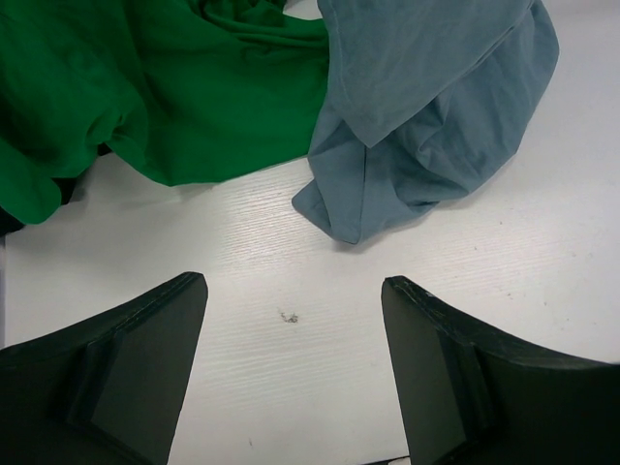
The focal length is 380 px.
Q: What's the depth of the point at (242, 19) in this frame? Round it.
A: 42 centimeters
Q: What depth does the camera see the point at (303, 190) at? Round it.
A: 39 centimeters
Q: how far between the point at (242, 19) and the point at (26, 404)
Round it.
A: 45 centimeters
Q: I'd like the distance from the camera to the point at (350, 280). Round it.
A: 37 centimeters
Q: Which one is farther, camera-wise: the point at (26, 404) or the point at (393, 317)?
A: the point at (393, 317)
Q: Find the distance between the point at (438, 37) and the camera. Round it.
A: 23 centimeters
